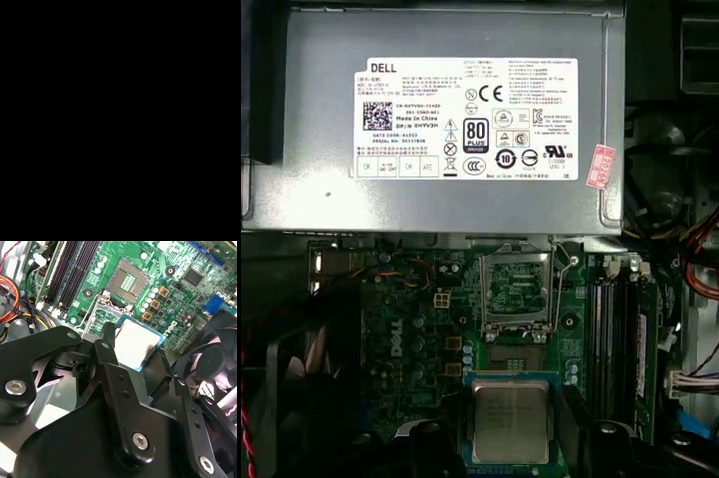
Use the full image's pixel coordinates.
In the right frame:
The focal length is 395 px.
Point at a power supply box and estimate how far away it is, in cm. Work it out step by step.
Pixel: (460, 120)
Edge pixels: (285, 115), (623, 119)
Size in pixels = sqrt((623 - 285)**2 + (119 - 115)**2) = 338 px
Real size ~ 11.7 cm
Depth = focal length * real size / size in pixels = 395 * 11.7 / 338 = 13.7 cm
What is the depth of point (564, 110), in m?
0.136
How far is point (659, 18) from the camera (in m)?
0.139
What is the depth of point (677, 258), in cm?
27.4
